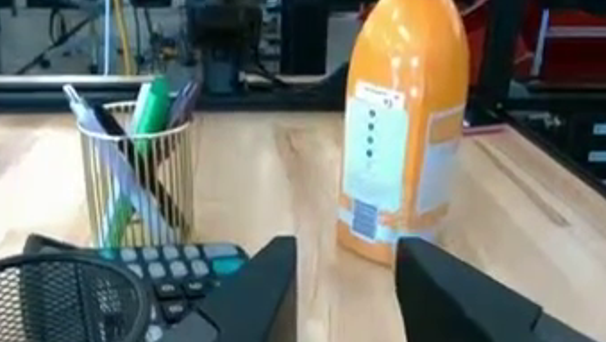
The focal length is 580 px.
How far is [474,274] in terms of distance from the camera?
0.088m

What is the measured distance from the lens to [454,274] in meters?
0.087

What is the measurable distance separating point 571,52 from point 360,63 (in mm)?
2524

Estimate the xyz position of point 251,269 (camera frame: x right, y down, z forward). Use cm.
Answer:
(-0.8, 1.5, 8.8)

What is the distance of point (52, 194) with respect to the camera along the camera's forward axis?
525 millimetres

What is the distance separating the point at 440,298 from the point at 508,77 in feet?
2.494

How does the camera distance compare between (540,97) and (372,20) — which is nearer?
(372,20)

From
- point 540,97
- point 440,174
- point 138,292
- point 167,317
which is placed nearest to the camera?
point 138,292

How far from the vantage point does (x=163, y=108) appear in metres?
0.424

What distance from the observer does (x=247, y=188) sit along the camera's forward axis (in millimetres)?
548

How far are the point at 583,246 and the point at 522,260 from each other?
0.063 meters

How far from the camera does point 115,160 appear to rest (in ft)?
1.307

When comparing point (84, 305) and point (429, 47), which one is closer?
point (84, 305)

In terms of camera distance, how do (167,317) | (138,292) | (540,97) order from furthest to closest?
(540,97), (167,317), (138,292)

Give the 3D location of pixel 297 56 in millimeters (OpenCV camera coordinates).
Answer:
(-11, -239, 1204)

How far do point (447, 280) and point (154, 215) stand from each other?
0.364 metres

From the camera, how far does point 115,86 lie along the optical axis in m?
0.812

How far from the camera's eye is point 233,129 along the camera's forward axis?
694 millimetres

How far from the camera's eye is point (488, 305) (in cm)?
7.6

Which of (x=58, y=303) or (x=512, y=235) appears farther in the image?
(x=512, y=235)

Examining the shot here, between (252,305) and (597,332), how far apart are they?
0.365m

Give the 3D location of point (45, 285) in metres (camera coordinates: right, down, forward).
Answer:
(-0.115, 0.051, 0.257)

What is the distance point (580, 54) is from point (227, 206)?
2.525 meters
